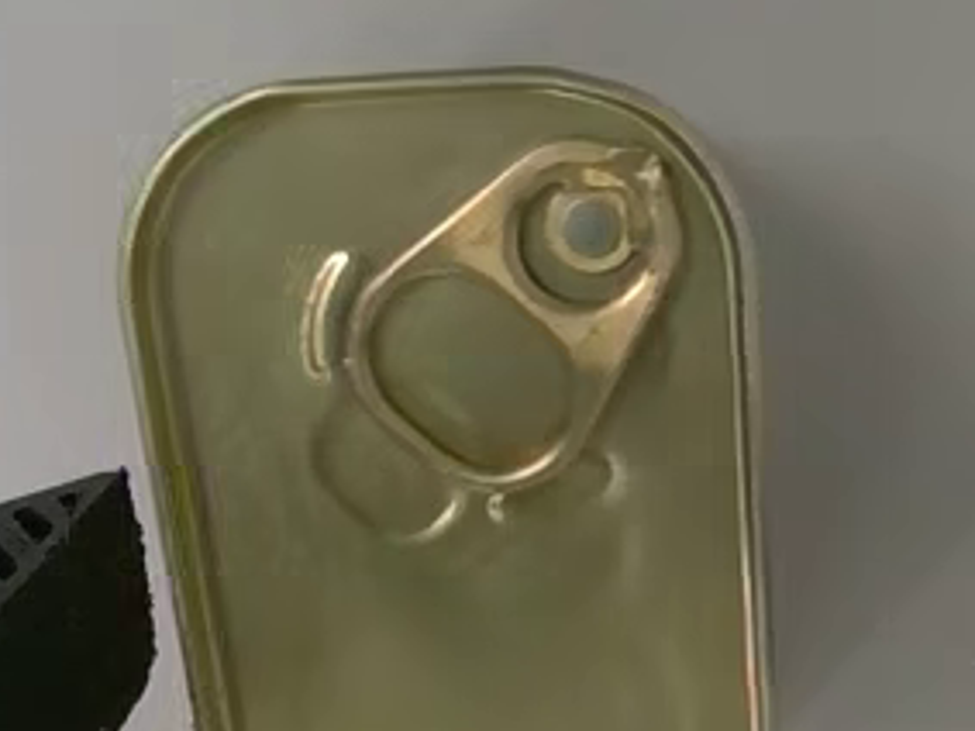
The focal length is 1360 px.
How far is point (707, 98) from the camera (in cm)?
16.3
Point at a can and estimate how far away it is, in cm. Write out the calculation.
Position in the image: (442, 312)
Endpoints: (175, 594), (760, 571)
Size in the image = sqrt((760 - 175)^2 + (594 - 571)^2) = 585 px
Real size ≈ 5.6 cm
Depth = focal length * real size / size in the image = 1360 * 5.6 / 585 = 13.0 cm
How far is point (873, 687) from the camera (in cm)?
18.1
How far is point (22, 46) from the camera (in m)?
0.166
